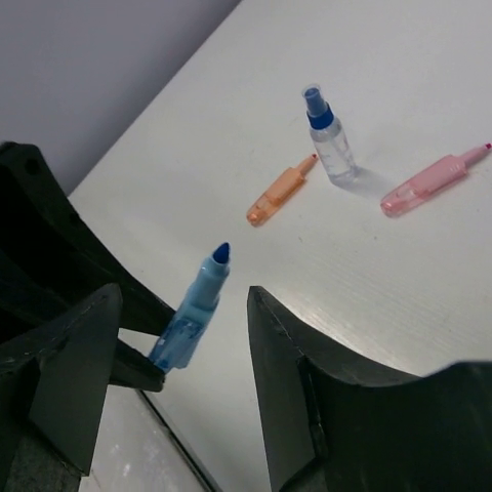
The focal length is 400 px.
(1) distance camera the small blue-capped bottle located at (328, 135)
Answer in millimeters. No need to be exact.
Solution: 393 millimeters
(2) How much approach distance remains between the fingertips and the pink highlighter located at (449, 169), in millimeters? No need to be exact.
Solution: 226 millimeters
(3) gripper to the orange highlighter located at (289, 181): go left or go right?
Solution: right
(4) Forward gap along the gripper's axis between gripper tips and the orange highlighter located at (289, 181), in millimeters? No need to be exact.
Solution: 284 millimeters
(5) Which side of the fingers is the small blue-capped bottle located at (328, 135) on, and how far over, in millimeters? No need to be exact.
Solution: right 132 millimeters
